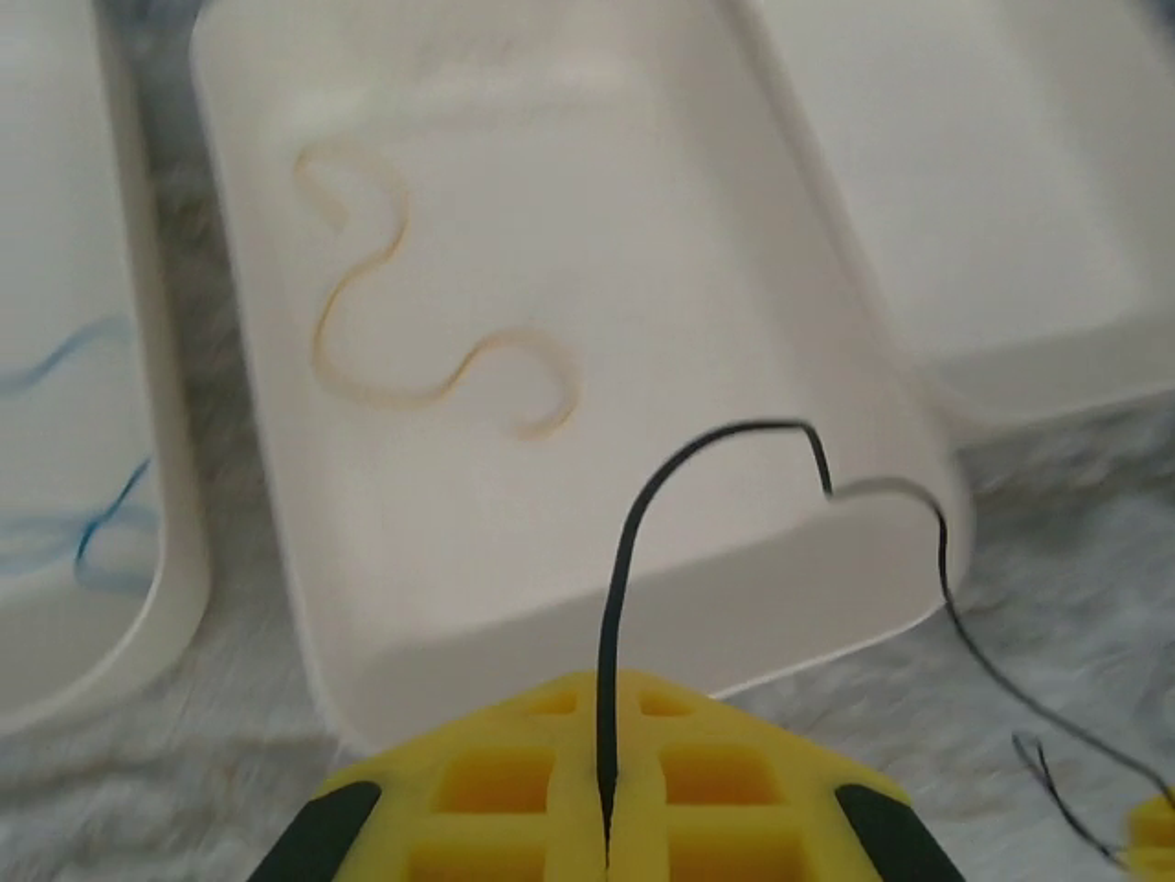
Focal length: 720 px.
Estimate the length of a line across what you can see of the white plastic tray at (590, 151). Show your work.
True size ≈ 25.3 cm
Edges: (255, 388), (819, 215)
Apparent size = √((819 - 255)² + (388 - 215)²) = 590 px
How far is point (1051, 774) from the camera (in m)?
0.334
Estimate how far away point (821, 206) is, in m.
0.328
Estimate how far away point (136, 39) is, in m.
0.395
